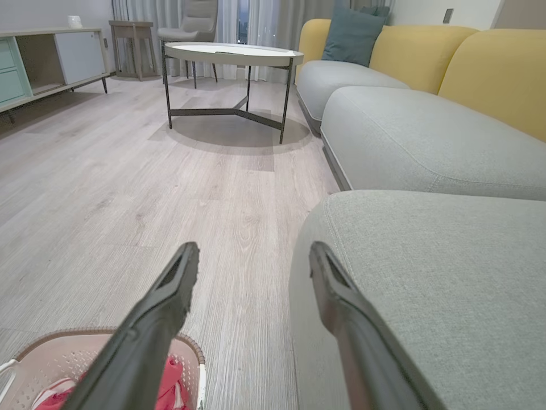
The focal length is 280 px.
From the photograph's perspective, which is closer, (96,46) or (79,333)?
(79,333)

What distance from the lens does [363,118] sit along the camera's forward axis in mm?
1062

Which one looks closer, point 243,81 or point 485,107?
point 485,107

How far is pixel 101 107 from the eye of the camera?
208.2 centimetres

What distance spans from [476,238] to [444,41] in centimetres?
166.5

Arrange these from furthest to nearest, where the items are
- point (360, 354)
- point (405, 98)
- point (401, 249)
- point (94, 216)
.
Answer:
point (405, 98) > point (94, 216) > point (401, 249) > point (360, 354)

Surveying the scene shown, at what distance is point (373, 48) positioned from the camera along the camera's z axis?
264.8 centimetres

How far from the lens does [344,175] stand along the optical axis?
3.703 ft

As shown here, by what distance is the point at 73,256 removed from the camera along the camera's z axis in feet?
2.51

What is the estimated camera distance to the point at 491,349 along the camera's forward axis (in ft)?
0.89

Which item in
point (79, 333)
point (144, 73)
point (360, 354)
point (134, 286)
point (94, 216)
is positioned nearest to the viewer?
point (360, 354)

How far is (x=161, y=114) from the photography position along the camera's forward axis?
80.26 inches

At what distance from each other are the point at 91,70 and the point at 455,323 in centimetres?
274.5

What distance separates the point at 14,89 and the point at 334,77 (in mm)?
1849

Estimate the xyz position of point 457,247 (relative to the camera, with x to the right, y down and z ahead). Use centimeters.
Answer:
(24.1, 5.6, 38.6)

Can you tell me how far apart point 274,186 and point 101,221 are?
0.68 m

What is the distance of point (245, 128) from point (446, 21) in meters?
1.72

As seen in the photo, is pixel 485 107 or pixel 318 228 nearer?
pixel 318 228

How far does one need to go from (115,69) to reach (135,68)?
24.2 cm

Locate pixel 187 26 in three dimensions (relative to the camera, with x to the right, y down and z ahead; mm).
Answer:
(-946, -1986, 3034)

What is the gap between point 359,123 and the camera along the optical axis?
107.6 cm

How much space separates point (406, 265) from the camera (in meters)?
0.36

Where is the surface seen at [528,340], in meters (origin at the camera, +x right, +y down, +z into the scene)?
(0.243, 0.129, 0.280)
